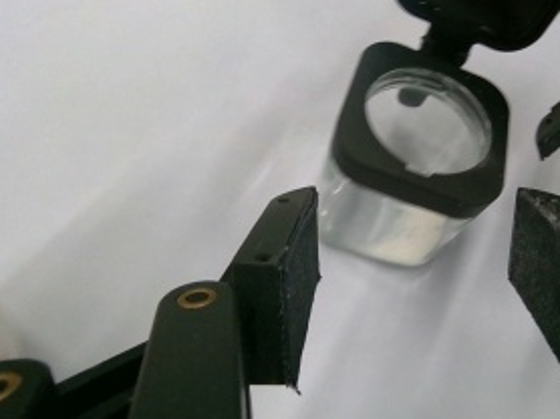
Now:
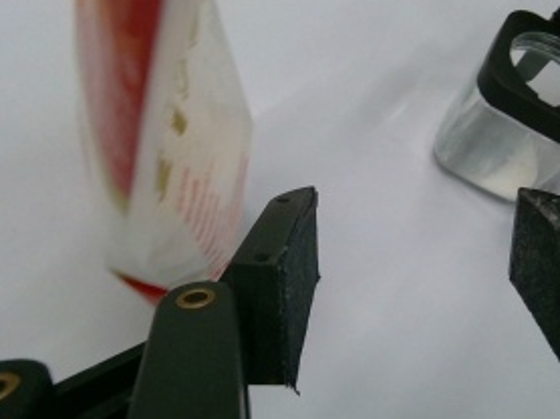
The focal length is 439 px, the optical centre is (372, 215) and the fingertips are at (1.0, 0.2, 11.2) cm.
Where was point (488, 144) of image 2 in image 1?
[366, 216]
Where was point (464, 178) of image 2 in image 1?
[351, 249]
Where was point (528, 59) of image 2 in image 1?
[403, 98]
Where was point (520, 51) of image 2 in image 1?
[390, 90]
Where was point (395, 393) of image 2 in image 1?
out of view
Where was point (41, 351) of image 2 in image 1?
out of view
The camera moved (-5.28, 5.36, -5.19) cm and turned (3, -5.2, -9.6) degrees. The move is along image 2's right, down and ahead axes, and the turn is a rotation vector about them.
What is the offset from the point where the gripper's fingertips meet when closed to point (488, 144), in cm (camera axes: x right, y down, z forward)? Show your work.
Same point in image 1: (366, 216)
Lens distortion: small
With the camera's turn undone = (366, 216) rotated by (-3, 5.2, 9.6) degrees = (404, 241)
Disparity in y = 241 - 144 = 97 px
Pixels from centre = 241 - 215 = 26 px
Depth = (focal length * move down - pixels from centre * move ahead) / disparity = (439 * 5.36 - 26 * (-5.19)) / 97 = (2353.04 - (-134.94)) / 97 = 2487.98 / 97 = 25.6 cm
Right of the camera = (x - centre x) * depth / focal length = (488 - 372) * 25.6 / 439 = 6.8 cm
Down from the camera = (y - centre y) * depth / focal length = (144 - 215) * 25.6 / 439 = -4.1 cm
From the fingertips = (right, down, depth) - fingertips = (6.8, -4.1, 25.6) - (1.0, 0.2, 11.2) = (5.8, -4.3, 14.4) cm
Would the fingertips close on that exact spot? no
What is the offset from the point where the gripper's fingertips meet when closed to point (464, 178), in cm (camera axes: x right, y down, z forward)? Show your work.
Same point in image 1: (351, 249)
Lens distortion: small
With the camera's turn undone = (351, 249) rotated by (-3, 5.2, 9.6) degrees = (383, 271)
Disparity in y = 271 - 178 = 93 px
Pixels from centre = 271 - 215 = 56 px
Depth = (focal length * move down - pixels from centre * move ahead) / disparity = (439 * 5.36 - 56 * (-5.19)) / 93 = (2353.04 - (-290.64)) / 93 = 2643.68 / 93 = 28.4 cm
Right of the camera = (x - centre x) * depth / focal length = (464 - 372) * 28.4 / 439 = 6.0 cm
Down from the camera = (y - centre y) * depth / focal length = (178 - 215) * 28.4 / 439 = -2.4 cm
From the fingertips = (right, down, depth) - fingertips = (6.0, -2.4, 28.4) - (1.0, 0.2, 11.2) = (5.0, -2.6, 17.2) cm
Would the fingertips close on that exact spot? no
